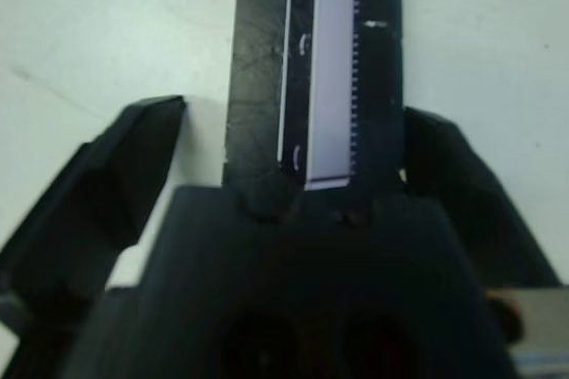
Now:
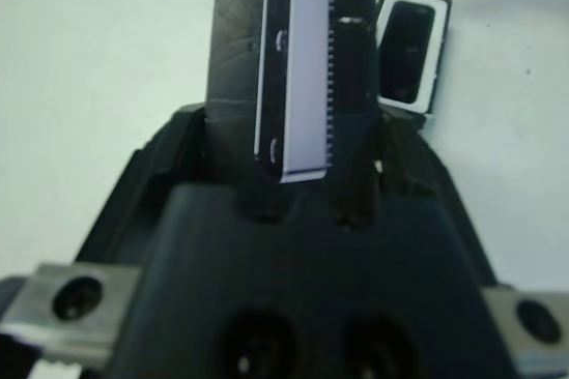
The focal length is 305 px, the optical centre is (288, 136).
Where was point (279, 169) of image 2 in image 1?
moved
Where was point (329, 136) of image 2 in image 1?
moved
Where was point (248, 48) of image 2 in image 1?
moved
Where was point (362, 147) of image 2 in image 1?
moved
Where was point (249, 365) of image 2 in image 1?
on the gripper
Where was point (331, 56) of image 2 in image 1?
moved
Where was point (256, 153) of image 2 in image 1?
moved
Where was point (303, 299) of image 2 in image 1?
on the gripper
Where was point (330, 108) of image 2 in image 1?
moved
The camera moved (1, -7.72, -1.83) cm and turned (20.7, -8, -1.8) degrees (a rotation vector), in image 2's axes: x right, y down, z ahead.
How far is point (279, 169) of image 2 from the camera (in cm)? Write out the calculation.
Same point in image 1: it moved, so can't triangulate
Depth by eye ~ 9.6 cm
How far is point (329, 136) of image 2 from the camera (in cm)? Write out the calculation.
Same point in image 1: it moved, so can't triangulate
Depth by eye ~ 9.8 cm
